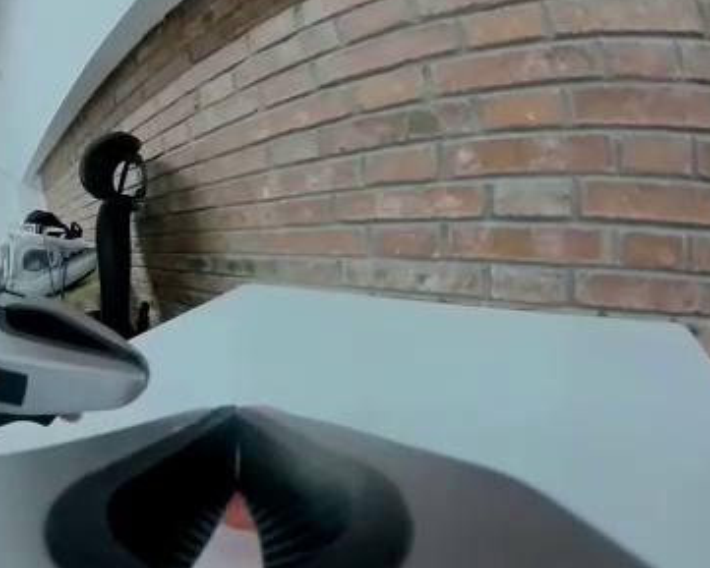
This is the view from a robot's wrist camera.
The photo places the point at (x=18, y=374) at a depth of 66 mm.
From the viewpoint, the point at (x=415, y=297) is farther than the point at (x=447, y=40) by approximately 160 mm.
The point at (x=89, y=183) has a depth from the camera of 429 mm.
In this image, the depth of the point at (x=512, y=136) is roughly 385 mm.
Of the point at (x=199, y=301) and the point at (x=374, y=128), the one nearer the lens is the point at (x=374, y=128).
A string stretched from the point at (x=18, y=374) to the point at (x=374, y=128) would measure 504 mm.
The distance of the point at (x=447, y=40) from the point at (x=89, y=183) is about 702 mm.
